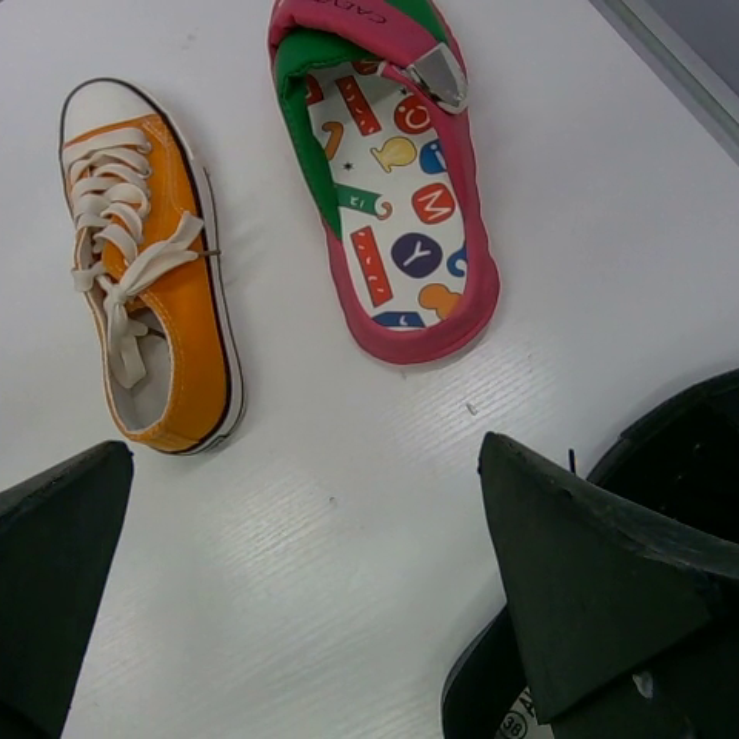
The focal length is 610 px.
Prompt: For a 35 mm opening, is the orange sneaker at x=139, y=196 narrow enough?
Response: No.

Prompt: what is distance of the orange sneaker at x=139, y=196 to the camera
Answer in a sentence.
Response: The orange sneaker at x=139, y=196 has a depth from the camera of 338 mm.

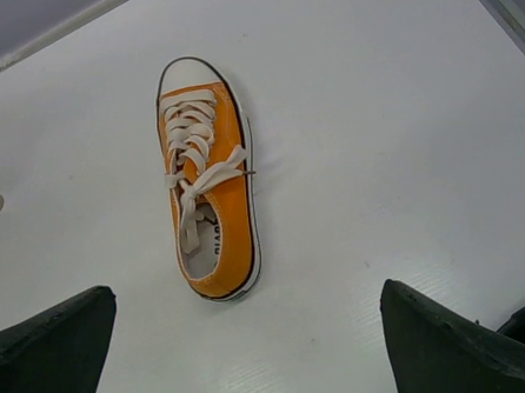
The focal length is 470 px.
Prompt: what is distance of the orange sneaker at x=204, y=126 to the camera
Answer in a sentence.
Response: The orange sneaker at x=204, y=126 has a depth from the camera of 409 mm.

